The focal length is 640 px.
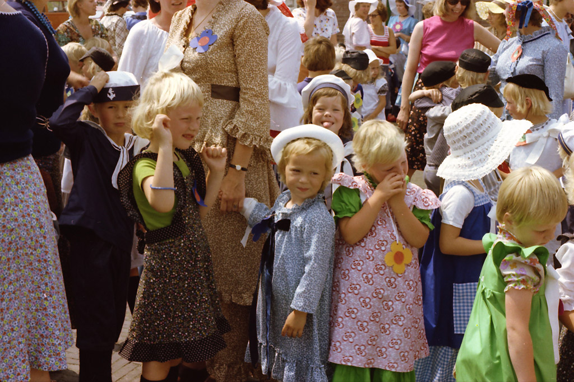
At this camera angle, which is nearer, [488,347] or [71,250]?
[488,347]

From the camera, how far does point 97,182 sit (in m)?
3.17

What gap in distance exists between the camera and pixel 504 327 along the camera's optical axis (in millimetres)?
2443

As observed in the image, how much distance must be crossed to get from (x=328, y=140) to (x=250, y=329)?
1.01 metres

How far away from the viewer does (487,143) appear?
10.5ft

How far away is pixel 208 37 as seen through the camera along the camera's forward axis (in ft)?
10.6

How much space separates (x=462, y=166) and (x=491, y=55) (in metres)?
5.27

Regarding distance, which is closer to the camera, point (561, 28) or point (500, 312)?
point (500, 312)

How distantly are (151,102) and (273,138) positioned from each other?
0.82 m

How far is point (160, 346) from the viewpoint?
114 inches

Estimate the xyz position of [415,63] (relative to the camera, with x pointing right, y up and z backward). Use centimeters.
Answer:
(118, 118, -587)

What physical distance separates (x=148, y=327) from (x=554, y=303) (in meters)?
1.72

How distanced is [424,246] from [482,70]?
2.15 metres

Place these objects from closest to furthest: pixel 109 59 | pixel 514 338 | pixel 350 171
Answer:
pixel 514 338
pixel 350 171
pixel 109 59

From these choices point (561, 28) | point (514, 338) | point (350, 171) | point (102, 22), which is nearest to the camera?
point (514, 338)

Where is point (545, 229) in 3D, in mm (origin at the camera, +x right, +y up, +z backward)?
(989, -149, -2451)

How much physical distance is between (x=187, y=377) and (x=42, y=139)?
153cm

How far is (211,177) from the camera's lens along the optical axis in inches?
122

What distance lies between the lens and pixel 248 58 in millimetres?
3217

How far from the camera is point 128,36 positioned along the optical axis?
409 cm

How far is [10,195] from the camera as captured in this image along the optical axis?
263 cm

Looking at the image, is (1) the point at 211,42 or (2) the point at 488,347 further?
(1) the point at 211,42

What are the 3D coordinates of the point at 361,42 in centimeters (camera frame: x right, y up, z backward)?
(119, 237, -1022)
